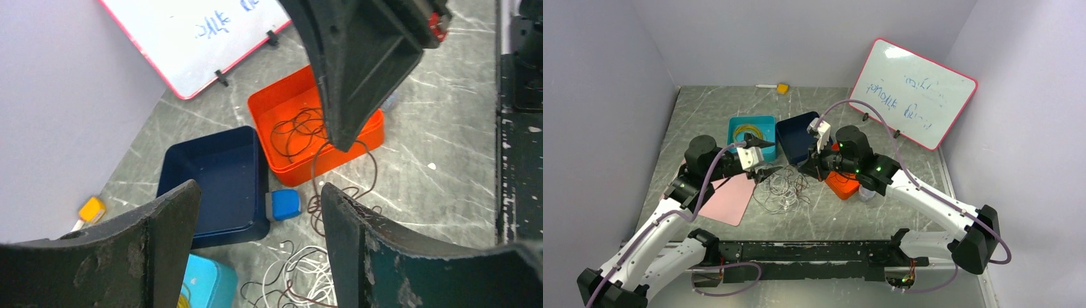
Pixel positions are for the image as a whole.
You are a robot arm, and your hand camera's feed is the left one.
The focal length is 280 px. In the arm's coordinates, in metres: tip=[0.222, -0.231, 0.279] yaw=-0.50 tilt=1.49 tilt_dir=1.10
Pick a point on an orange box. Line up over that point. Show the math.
Orange box: pixel (282, 170)
Spot straight below the gripper: (339, 279)
Error right in the image ≈ -0.057 m
Error up in the image ≈ 0.144 m
Image right, in the arm's axes = (cos(yaw), sin(yaw)) = (cos(-0.50), sin(-0.50)) = (0.878, -0.479)
Image up, in the arm's axes = (-sin(yaw), cos(yaw)) = (0.479, 0.878)
Move = error right * image right + error up * image up = -0.057 * (0.878, -0.479) + 0.144 * (0.479, 0.878) = (0.019, 0.154) m
Goal = tip + move = (0.222, -0.231) + (0.019, 0.154) = (0.241, -0.077) m
Distance to move = sqrt(0.019^2 + 0.154^2) = 0.155 m
Lined up before the move (within 0.02 m)? 0.155 >= 0.02, so no
